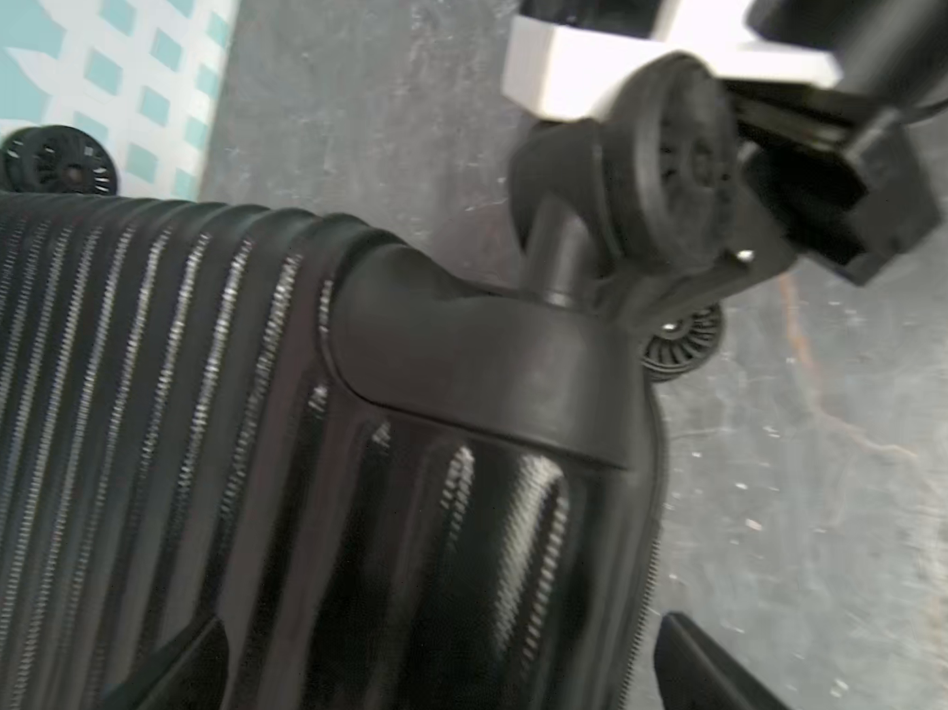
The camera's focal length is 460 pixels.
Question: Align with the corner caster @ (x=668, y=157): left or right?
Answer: Right, I think.

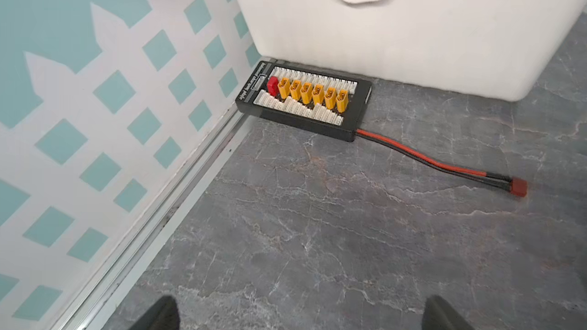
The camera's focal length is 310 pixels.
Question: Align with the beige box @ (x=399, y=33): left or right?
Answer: Right, I think.

